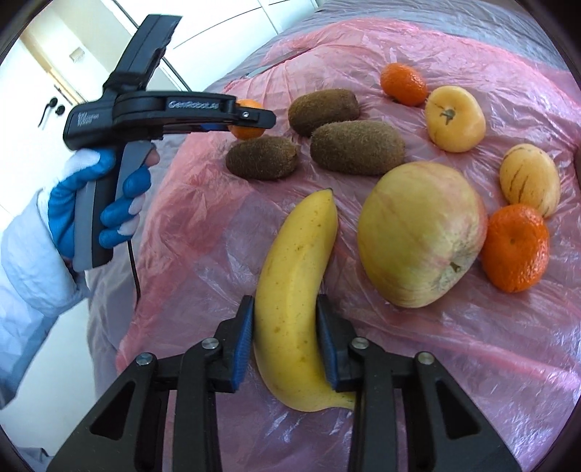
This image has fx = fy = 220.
Work out which of the surface at x=442, y=161 and the surface at x=193, y=348 is closer to the camera.
(1) the surface at x=442, y=161
(2) the surface at x=193, y=348
(2) the surface at x=193, y=348
What is the Euclidean distance between the surface at x=233, y=427 and the surface at x=406, y=240?
(1) 5 inches
(2) 8 inches
(3) 3 inches
(1) 5 inches
Is the surface at x=400, y=126 nearer the camera than the surface at x=233, y=427, or is it the reverse?
(1) the surface at x=233, y=427
(2) the surface at x=400, y=126
(1) the surface at x=233, y=427
Out of the surface at x=406, y=240 and the surface at x=279, y=241, which is closer in?
(1) the surface at x=279, y=241
(2) the surface at x=406, y=240
(2) the surface at x=406, y=240
Depth reading at the surface at x=148, y=131?
(1) 15 inches
(2) 5 inches
(3) 8 inches
(2) 5 inches
How much distance lies between the surface at x=400, y=126 and the surface at x=442, y=161, point to point?
(1) 2 inches
(2) 1 inch
(1) 2 inches
